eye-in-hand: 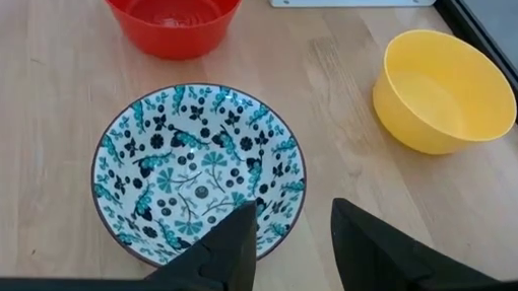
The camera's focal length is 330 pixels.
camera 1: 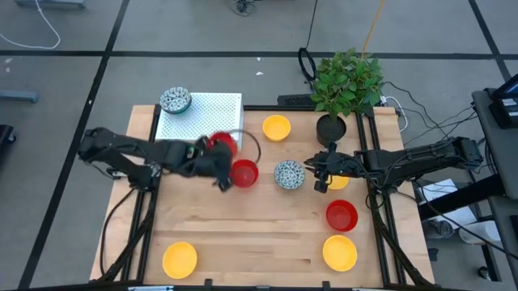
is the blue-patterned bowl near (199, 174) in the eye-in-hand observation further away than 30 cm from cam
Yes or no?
no
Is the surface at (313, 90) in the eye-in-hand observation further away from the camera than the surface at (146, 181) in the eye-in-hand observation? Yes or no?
yes
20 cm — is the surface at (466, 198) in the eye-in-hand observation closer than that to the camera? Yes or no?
no
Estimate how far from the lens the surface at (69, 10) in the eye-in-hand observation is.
30.1 cm
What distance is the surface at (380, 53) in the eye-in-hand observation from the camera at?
34.9 cm
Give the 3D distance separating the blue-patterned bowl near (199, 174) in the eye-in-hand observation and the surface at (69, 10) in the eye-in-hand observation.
20.5 cm
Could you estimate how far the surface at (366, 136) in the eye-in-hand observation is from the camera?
29.0 cm
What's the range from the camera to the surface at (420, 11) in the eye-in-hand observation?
40.1 cm
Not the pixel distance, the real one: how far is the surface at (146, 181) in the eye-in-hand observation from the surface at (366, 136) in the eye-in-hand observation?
18.6 cm
